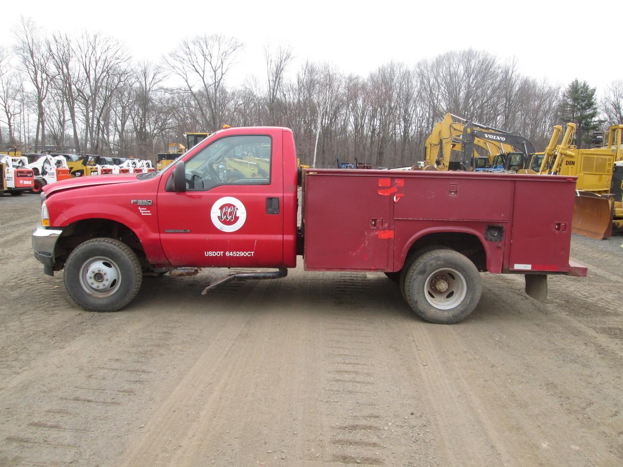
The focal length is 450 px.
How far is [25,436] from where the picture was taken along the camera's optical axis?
303 centimetres

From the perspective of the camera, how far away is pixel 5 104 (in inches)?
2293

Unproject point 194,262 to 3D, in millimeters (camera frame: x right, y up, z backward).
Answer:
(-1431, -353, -5535)

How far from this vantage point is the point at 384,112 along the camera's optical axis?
51.6 metres

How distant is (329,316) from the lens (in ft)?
18.3

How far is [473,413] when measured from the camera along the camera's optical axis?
3439mm

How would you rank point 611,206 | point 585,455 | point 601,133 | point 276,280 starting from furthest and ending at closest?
point 601,133
point 611,206
point 276,280
point 585,455

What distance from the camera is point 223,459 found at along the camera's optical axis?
2834mm

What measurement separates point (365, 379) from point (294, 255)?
2036mm

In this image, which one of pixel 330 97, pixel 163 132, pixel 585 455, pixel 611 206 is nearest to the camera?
pixel 585 455

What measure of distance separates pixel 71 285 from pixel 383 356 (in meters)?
3.82

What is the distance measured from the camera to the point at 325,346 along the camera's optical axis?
182 inches

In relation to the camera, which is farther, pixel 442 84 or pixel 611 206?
pixel 442 84

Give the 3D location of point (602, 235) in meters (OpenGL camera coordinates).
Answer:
(7.77, -0.04, -12.07)

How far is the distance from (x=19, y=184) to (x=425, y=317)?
22701 mm

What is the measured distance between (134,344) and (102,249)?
4.83 feet

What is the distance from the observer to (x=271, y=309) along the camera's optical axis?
19.1 feet

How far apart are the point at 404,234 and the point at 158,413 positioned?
3260mm

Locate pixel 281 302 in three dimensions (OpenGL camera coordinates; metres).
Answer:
(-0.41, -0.94, -6.18)

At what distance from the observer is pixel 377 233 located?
5.32 m

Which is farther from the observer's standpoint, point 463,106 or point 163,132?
point 163,132

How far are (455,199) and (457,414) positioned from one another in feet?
8.51

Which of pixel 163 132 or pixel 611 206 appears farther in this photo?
pixel 163 132
